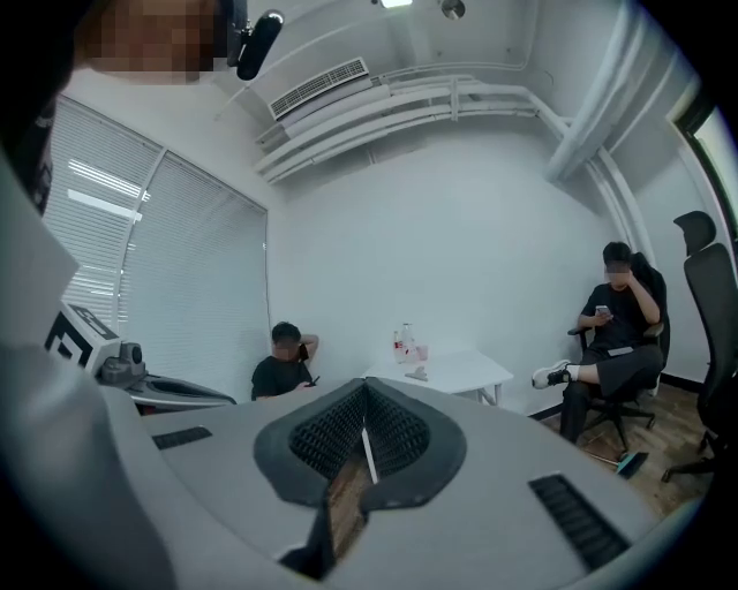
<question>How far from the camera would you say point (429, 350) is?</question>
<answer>Roughly 1252 mm from the viewpoint.</answer>
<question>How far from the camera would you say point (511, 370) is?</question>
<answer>Roughly 1045 mm from the viewpoint.</answer>
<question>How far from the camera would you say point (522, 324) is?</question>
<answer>Roughly 1065 mm from the viewpoint.</answer>
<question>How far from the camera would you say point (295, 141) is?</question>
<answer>Roughly 1338 mm from the viewpoint.</answer>
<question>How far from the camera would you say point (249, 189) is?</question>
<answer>Roughly 1464 mm from the viewpoint.</answer>
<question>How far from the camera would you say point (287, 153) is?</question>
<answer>Roughly 1526 mm from the viewpoint.</answer>
